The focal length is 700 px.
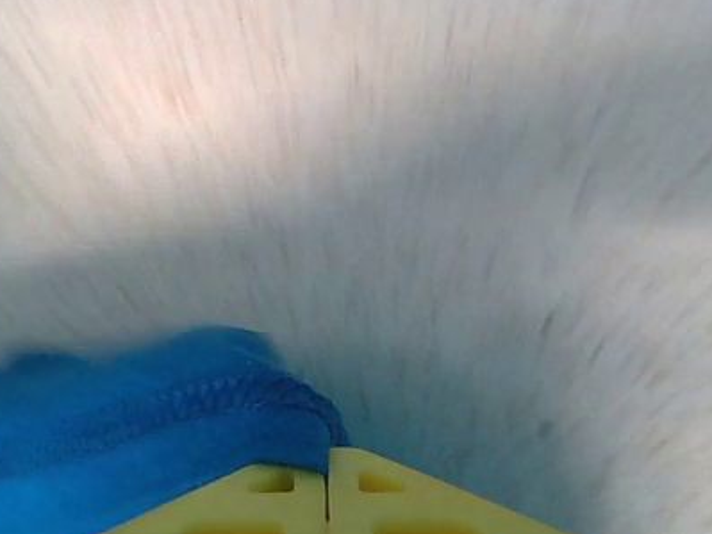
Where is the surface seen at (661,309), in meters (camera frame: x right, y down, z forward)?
(0.092, 0.013, 0.217)

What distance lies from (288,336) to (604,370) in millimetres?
102

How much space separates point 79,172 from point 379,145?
0.120 m

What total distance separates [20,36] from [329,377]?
7.69 inches

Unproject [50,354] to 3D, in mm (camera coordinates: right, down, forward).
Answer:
(-116, 33, 262)

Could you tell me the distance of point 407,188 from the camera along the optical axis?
0.238m

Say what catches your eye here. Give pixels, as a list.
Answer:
- stitched blue hem (173, 415)

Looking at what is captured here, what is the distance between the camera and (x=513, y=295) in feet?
0.743

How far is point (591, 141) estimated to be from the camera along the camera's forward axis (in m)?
0.227

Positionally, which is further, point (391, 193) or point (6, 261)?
point (6, 261)

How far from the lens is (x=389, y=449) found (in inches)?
9.04

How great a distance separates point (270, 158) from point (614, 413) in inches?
5.56

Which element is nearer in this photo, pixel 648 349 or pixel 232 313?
pixel 648 349

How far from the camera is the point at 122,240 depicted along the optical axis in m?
0.261

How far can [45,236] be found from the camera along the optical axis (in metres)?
0.269

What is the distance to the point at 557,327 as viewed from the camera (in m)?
0.223

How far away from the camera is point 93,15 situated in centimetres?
27.6
